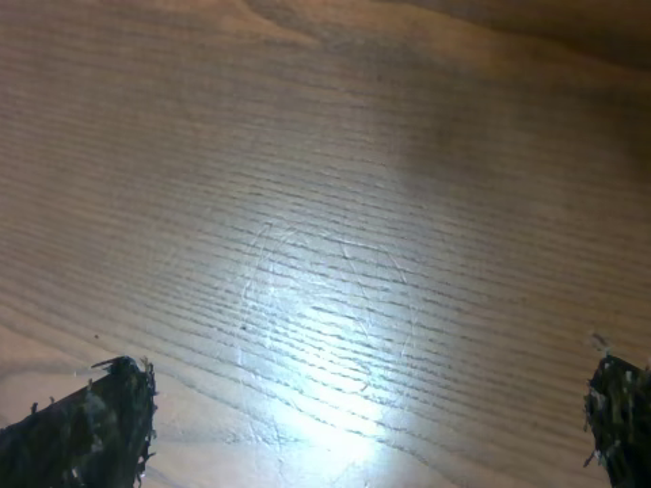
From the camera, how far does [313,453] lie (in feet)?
0.72

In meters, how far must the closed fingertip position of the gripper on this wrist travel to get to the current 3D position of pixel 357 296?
0.10

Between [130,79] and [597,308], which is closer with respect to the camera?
[597,308]

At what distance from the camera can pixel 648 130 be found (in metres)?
0.15

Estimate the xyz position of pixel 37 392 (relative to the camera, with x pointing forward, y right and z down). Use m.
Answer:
(0.261, -0.163, 0.084)

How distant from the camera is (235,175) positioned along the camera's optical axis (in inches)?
7.75

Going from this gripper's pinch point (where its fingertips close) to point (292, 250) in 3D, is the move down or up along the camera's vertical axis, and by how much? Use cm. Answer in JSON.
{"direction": "up", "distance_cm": 3.2}

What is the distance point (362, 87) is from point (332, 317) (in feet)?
0.33

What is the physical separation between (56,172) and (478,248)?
20.2 centimetres

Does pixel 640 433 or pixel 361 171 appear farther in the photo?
pixel 361 171

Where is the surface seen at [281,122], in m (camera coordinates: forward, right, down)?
(0.186, -0.018, -0.051)

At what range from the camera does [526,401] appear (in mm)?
183

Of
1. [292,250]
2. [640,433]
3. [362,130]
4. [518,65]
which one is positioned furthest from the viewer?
[292,250]

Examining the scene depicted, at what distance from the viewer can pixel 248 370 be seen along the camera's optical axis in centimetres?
21.8

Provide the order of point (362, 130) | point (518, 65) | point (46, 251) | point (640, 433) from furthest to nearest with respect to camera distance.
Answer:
1. point (46, 251)
2. point (362, 130)
3. point (518, 65)
4. point (640, 433)

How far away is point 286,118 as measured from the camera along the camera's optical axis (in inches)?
7.27

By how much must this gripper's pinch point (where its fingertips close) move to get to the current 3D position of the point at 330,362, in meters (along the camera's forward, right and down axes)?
(0.110, -0.005, 0.021)

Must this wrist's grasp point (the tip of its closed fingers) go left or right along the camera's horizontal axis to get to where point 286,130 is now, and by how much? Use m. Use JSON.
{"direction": "left", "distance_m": 0.023}

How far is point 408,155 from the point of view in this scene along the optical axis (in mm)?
174

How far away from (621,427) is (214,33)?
7.54 inches

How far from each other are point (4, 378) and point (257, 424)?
156mm

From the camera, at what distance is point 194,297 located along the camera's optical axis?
0.22 meters

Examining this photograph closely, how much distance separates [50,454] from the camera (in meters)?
0.07

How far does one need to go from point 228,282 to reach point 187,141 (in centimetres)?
6.6

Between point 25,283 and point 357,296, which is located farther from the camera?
point 25,283

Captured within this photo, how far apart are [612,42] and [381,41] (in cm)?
8.2

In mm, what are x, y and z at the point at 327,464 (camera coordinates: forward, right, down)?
(218, 1, 109)
